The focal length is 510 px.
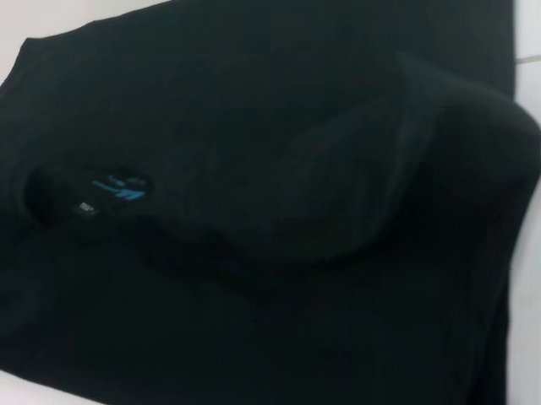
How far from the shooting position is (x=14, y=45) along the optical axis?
65.8 centimetres

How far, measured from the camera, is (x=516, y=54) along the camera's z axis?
0.303 metres

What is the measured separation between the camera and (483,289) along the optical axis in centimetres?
24.6

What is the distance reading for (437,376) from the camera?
0.229 metres

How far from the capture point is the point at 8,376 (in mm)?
321

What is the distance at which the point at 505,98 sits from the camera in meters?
0.284
